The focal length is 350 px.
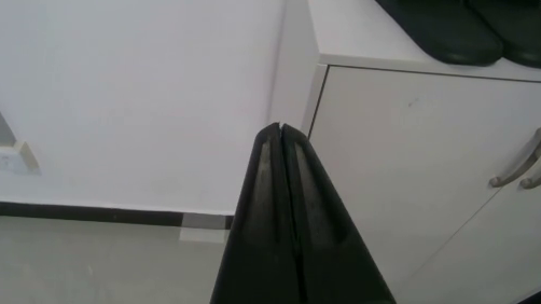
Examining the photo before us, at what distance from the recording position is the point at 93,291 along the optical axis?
0.712 metres

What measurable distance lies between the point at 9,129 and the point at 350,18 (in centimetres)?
61.4

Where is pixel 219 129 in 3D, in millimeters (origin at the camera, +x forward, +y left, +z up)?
(607, 90, 39)

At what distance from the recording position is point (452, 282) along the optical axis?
0.538 meters

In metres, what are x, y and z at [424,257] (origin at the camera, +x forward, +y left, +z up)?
(0.463, -0.198, -0.136)

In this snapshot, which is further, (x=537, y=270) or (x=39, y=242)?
(x=39, y=242)

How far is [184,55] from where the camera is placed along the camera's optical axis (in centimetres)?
49.8

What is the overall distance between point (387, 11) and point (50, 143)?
61.0cm

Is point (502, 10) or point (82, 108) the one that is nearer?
point (502, 10)

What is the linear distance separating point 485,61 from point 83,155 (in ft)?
2.115

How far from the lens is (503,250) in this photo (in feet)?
1.511

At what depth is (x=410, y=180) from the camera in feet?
1.084

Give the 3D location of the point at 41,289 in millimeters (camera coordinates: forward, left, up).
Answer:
(698, 476, -286)

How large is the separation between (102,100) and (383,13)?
45.3 cm

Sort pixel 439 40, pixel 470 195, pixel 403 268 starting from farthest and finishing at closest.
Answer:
pixel 403 268, pixel 470 195, pixel 439 40

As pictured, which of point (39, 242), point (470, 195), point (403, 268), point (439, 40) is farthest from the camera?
point (39, 242)

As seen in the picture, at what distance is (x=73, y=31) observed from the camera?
1.521 ft

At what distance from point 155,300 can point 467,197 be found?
62.9cm

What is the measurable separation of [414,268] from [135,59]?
49.2 centimetres

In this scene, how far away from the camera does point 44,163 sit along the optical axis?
2.151 feet

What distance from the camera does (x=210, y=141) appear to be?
629mm

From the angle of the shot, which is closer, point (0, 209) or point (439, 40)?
point (439, 40)

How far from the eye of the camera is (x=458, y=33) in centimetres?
24.7
